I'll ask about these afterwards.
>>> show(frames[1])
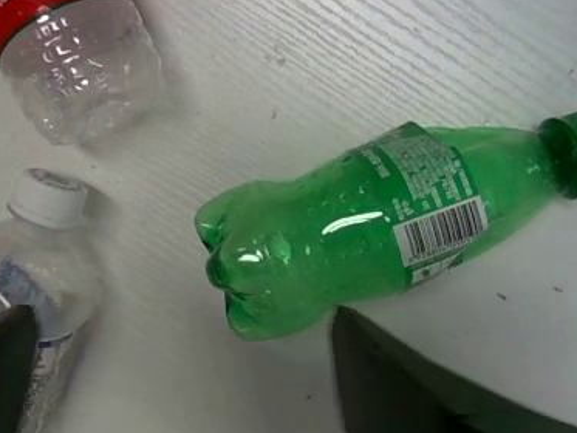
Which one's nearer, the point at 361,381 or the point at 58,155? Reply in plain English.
Of the point at 361,381 and the point at 58,155, the shallower in depth is the point at 361,381.
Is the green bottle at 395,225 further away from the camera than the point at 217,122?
no
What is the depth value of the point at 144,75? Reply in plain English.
From the viewpoint of this photo, the point at 144,75 is 9.3 inches away.
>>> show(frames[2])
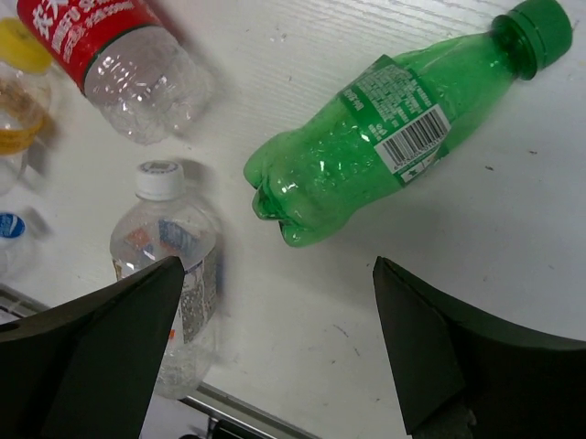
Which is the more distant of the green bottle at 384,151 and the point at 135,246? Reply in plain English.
Of the pair the green bottle at 384,151 and the point at 135,246, the one farther out is the point at 135,246.
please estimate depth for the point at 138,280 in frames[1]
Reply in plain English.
The point at 138,280 in frames[1] appears at a camera distance of 11.5 inches.
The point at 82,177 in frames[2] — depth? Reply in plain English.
The point at 82,177 in frames[2] has a depth from the camera of 12.0 inches.
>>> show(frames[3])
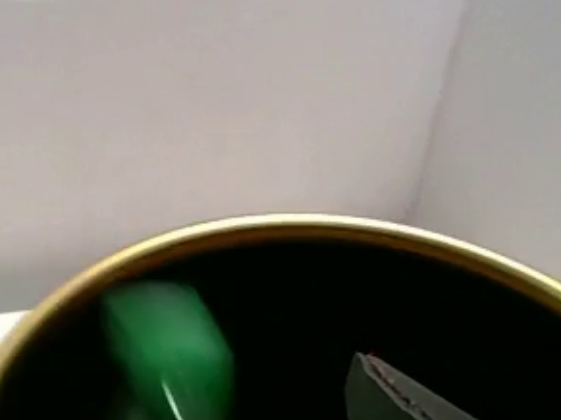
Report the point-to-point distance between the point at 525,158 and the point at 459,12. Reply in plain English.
The estimated distance from the point at 459,12 to the point at 525,158 is 5.1 inches.
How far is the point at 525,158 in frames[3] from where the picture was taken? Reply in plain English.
The range from the camera to the point at 525,158 in frames[3] is 21.7 inches.
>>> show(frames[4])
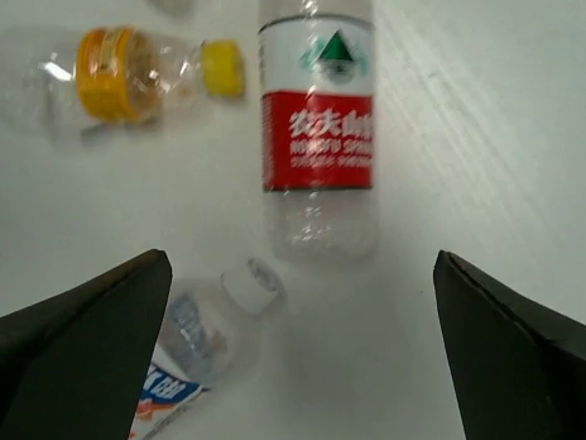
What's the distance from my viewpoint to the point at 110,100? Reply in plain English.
The estimated depth of the point at 110,100 from the camera is 11.3 inches.
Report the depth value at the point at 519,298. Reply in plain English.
The point at 519,298 appears at a camera distance of 4.1 inches.
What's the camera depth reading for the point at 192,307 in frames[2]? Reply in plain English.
The point at 192,307 in frames[2] is at a depth of 10.2 inches.
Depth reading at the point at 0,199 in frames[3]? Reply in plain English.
The depth of the point at 0,199 in frames[3] is 22.3 inches.
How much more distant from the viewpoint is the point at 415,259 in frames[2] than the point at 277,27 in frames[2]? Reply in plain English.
Seen from the camera, the point at 415,259 in frames[2] lies further off than the point at 277,27 in frames[2] by about 1.3 inches.
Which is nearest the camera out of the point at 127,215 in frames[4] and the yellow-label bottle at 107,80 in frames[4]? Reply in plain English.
Comparing the point at 127,215 in frames[4] and the yellow-label bottle at 107,80 in frames[4], the smaller distance from the camera belongs to the yellow-label bottle at 107,80 in frames[4].
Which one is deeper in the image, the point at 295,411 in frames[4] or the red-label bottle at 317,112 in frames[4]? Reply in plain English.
Seen from the camera, of the red-label bottle at 317,112 in frames[4] and the point at 295,411 in frames[4] the further one is the point at 295,411 in frames[4].
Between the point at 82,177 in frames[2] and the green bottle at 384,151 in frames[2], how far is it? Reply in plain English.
The green bottle at 384,151 in frames[2] and the point at 82,177 in frames[2] are 10.5 inches apart.
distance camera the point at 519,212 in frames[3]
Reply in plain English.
The camera is separated from the point at 519,212 in frames[3] by 22.1 inches.
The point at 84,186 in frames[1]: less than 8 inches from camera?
no
